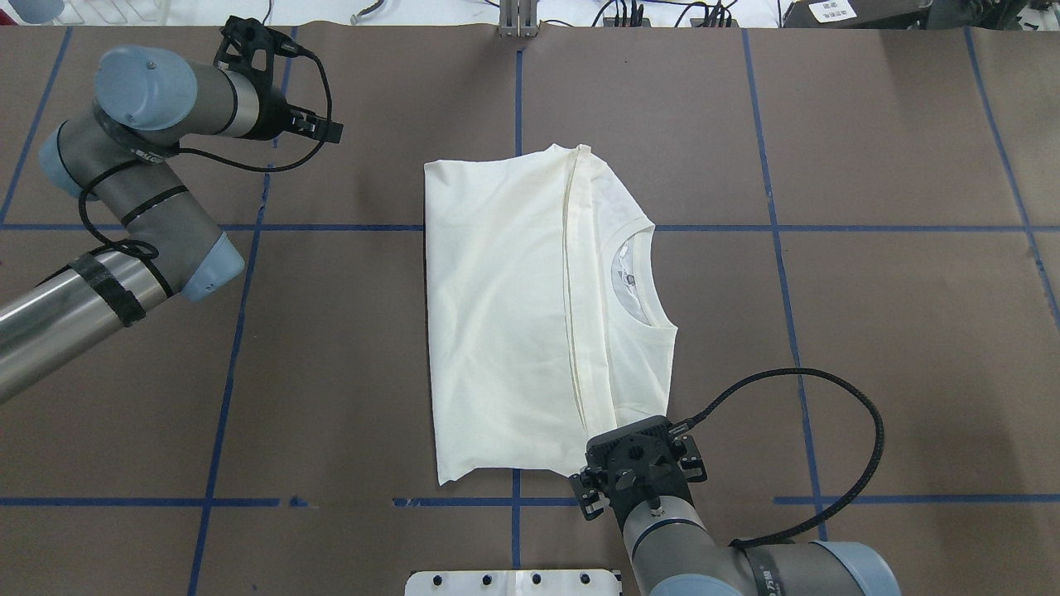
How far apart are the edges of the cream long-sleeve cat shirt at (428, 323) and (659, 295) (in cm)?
34.0
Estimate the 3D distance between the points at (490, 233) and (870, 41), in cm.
77.2
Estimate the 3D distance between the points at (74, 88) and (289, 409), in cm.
69.8
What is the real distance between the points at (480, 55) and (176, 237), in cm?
61.8
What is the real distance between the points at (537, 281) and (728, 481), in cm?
37.8
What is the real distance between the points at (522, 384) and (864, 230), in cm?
58.4
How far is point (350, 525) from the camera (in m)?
0.742
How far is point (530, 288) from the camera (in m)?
0.853
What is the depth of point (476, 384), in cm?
79.4
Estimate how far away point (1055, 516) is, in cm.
76.1
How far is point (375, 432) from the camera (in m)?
0.789
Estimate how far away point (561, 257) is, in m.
0.877
